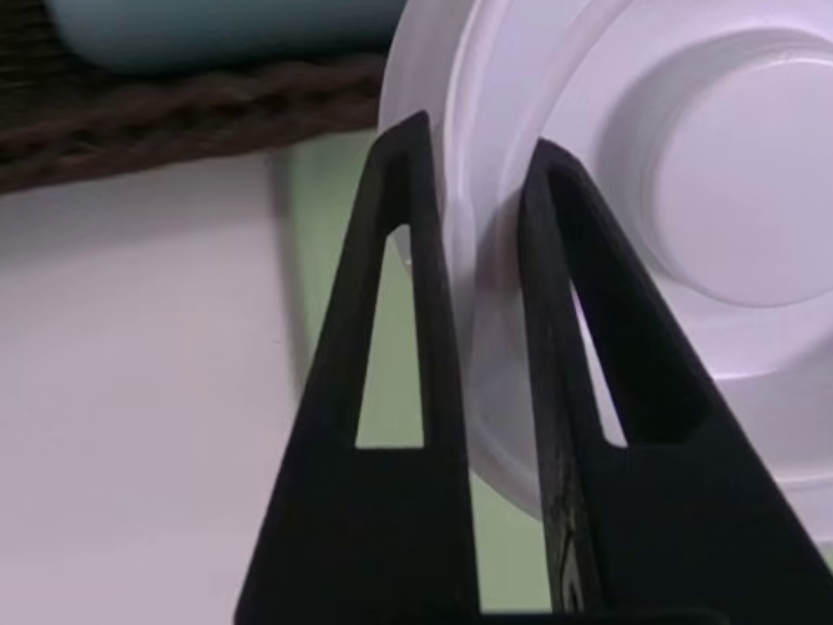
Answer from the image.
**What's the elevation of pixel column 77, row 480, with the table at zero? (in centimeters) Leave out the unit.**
0.0

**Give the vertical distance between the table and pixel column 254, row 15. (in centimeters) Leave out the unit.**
7.5

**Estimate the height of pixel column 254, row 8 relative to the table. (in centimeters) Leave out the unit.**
7.6

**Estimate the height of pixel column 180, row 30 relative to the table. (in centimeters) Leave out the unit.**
7.3

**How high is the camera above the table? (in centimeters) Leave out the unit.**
32.7

